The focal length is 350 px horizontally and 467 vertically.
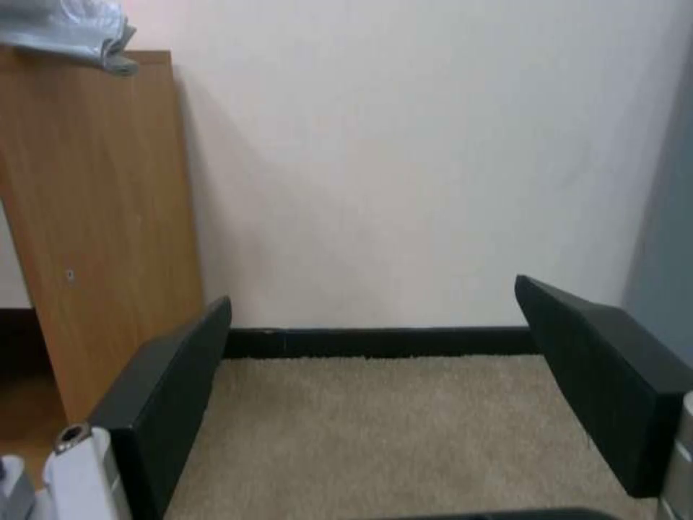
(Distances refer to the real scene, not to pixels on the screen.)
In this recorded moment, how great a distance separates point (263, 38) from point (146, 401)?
568 millimetres

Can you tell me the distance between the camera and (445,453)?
59.4 cm

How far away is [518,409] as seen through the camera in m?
0.662

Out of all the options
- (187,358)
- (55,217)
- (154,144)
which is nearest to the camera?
(187,358)

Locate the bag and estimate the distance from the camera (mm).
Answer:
(79, 32), 295 mm

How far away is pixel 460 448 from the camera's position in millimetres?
599

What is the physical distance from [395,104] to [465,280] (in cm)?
29.7

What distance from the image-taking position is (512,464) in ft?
1.898

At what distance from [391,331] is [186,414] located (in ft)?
2.168

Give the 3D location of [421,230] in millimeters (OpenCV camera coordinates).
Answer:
(139, -44, 666)

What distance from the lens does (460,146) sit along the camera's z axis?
2.025 feet

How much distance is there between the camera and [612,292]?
715mm

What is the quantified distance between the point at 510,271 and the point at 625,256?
228 millimetres

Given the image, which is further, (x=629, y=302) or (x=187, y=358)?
(x=629, y=302)

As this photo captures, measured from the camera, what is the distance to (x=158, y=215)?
1.697 feet

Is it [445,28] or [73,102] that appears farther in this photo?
[445,28]

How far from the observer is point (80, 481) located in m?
0.063

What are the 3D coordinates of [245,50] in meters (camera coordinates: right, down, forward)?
(-0.164, -0.253, 0.564)
